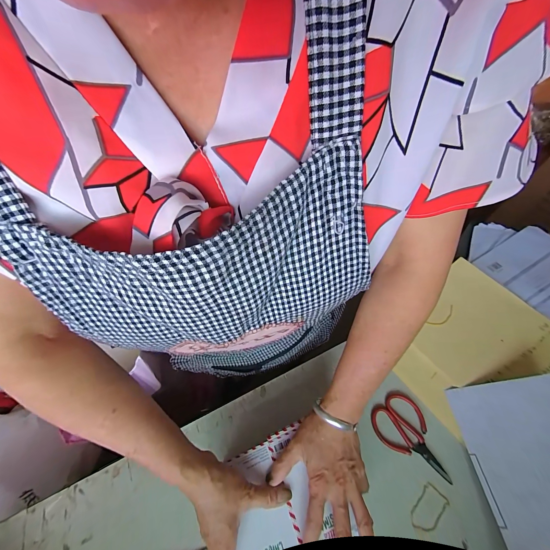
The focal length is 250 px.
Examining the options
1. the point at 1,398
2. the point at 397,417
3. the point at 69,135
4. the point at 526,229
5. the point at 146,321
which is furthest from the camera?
the point at 1,398

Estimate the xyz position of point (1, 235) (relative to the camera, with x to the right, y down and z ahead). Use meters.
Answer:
(-0.128, -0.019, 0.115)

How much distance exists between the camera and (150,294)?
0.426 ft

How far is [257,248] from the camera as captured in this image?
0.126 m

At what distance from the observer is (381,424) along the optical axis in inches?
15.76

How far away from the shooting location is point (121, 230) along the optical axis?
122 millimetres

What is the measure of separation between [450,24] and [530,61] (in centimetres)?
6.7

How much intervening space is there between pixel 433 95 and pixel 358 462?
36.6cm

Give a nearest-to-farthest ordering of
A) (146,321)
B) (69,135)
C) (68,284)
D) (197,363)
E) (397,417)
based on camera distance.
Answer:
(69,135), (68,284), (146,321), (197,363), (397,417)

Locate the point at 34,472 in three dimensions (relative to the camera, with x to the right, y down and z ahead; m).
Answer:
(-0.642, 0.527, 0.659)

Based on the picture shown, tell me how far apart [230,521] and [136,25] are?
0.394m

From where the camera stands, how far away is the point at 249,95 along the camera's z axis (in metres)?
0.108

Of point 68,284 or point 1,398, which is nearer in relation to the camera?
point 68,284

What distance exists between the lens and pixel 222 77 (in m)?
0.109

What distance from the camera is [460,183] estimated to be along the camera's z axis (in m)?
0.167

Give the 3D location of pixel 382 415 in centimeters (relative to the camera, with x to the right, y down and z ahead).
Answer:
(17.6, 23.0, 40.5)

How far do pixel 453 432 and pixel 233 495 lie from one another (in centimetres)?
34.2

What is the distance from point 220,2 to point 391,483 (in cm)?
53.0

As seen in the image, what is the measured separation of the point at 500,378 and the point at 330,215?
1.531ft

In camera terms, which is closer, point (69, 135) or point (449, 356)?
point (69, 135)

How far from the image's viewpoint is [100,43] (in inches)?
3.88

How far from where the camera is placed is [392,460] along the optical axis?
1.235 feet

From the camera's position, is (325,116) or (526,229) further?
(526,229)
